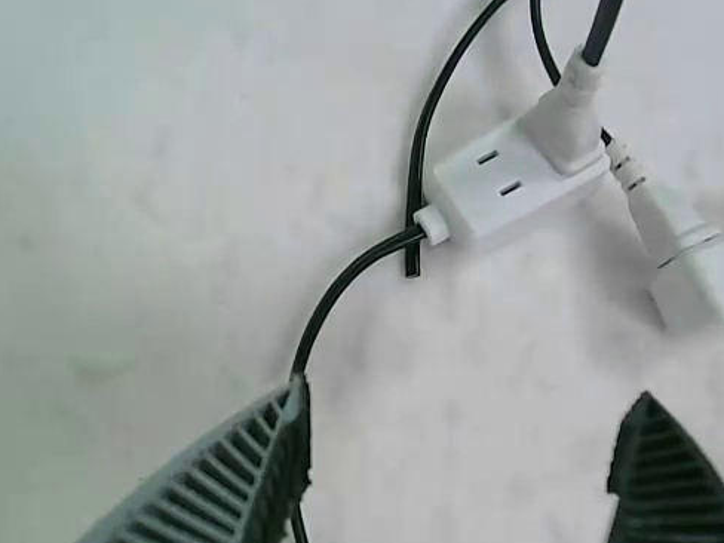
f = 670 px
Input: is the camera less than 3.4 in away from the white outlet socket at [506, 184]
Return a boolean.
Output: false
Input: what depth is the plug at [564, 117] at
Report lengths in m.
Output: 0.176 m
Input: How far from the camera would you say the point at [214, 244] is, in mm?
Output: 211 mm
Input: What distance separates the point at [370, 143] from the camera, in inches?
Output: 8.6 in
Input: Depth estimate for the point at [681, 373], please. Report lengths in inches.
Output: 7.5 in
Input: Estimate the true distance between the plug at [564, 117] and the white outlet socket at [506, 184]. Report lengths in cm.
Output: 2.4 cm
